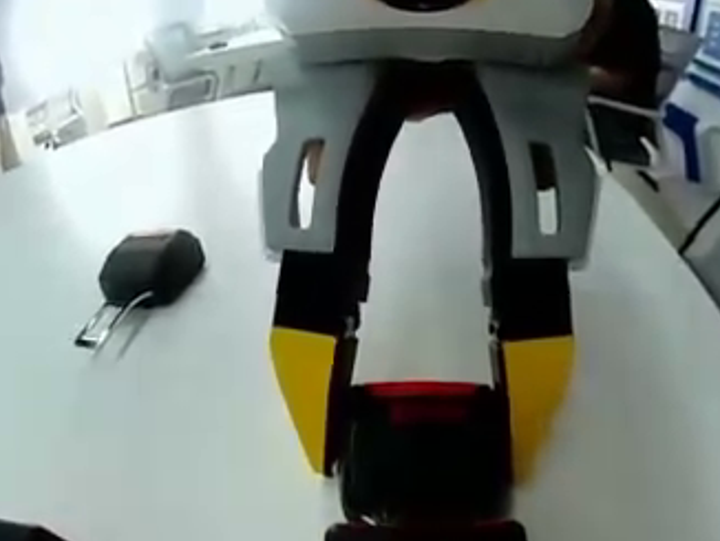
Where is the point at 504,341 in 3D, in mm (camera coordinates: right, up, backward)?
(41, -19, -127)

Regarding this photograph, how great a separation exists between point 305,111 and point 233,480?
12.2 centimetres

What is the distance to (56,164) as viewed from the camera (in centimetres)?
59.0

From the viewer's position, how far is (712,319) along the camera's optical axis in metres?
0.192

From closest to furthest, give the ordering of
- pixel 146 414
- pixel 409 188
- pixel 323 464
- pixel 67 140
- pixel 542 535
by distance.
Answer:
pixel 542 535 < pixel 323 464 < pixel 146 414 < pixel 409 188 < pixel 67 140

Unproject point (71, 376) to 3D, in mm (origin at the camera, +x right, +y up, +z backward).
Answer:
(-147, -42, -201)

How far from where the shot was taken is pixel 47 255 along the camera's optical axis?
326 mm

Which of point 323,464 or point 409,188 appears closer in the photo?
point 323,464

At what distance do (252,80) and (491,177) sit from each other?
80.48 inches

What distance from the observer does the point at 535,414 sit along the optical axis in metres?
0.125

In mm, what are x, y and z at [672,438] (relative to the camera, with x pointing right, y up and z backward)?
(117, -57, -138)

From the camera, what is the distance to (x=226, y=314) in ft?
0.729

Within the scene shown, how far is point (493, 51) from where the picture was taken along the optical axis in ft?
0.389

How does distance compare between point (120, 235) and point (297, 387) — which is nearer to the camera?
point (297, 387)

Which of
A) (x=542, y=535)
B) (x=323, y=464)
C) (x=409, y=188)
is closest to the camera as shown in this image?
(x=542, y=535)

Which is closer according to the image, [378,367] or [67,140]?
[378,367]

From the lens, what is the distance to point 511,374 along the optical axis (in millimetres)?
125

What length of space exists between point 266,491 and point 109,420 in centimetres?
8.5

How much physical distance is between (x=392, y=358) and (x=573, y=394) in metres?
0.073

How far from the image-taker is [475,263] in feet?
0.778

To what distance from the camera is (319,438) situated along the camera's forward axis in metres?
0.138

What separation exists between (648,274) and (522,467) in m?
0.157

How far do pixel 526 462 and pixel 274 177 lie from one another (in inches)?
4.60
